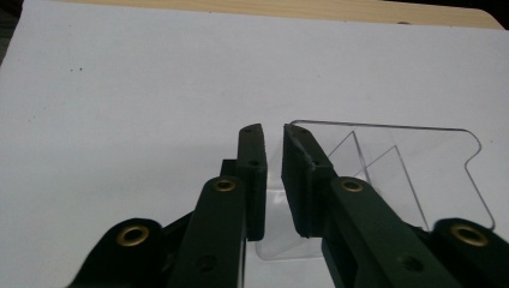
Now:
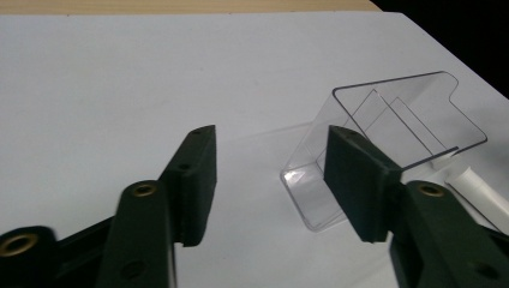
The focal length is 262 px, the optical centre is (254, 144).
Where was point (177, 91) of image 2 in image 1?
[297, 95]
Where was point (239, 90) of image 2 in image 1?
[351, 101]
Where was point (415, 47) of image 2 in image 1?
out of view
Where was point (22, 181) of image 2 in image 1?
[186, 156]
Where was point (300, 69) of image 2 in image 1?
[409, 86]
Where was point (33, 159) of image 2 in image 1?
[191, 139]
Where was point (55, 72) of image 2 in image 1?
[203, 65]
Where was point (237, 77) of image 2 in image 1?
[349, 87]
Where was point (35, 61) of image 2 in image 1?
[189, 54]
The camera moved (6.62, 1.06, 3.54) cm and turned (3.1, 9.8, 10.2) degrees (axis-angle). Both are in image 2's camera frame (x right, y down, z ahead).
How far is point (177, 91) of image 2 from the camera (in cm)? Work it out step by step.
In image 1: (297, 95)
Lens distortion: small
Corrected for the turn = (297, 95) rotated by (-3.1, -9.8, -10.2) degrees = (244, 107)
Shift in x = 244 - 177 = 67 px
Pixels from centre = 244 - 254 = -10 px
Depth = (focal length * move right - pixels from centre * move ahead) / shift = (262 * 6.62 - (-10) * 3.54) / 67 = (1734.44 - (-35.4)) / 67 = 1769.84 / 67 = 26.4 cm
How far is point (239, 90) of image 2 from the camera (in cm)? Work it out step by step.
In image 1: (351, 101)
Lens distortion: small
Corrected for the turn = (351, 101) rotated by (-3.1, -9.8, -10.2) degrees = (295, 105)
Shift in x = 295 - 239 = 56 px
Pixels from centre = 295 - 254 = 41 px
Depth = (focal length * move right - pixels from centre * move ahead) / shift = (262 * 6.62 - 41 * 3.54) / 56 = (1734.44 - 145.14) / 56 = 1589.3 / 56 = 28.4 cm
